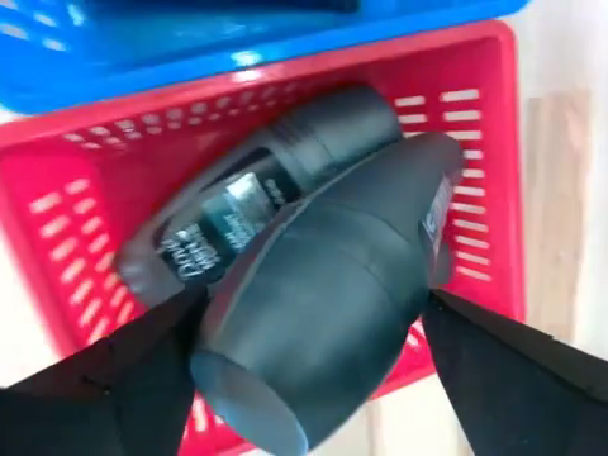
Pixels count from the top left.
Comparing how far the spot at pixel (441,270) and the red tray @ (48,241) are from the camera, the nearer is the red tray @ (48,241).
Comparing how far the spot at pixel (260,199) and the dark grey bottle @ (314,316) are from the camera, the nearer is the dark grey bottle @ (314,316).
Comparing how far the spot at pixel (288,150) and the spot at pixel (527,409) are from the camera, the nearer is the spot at pixel (527,409).
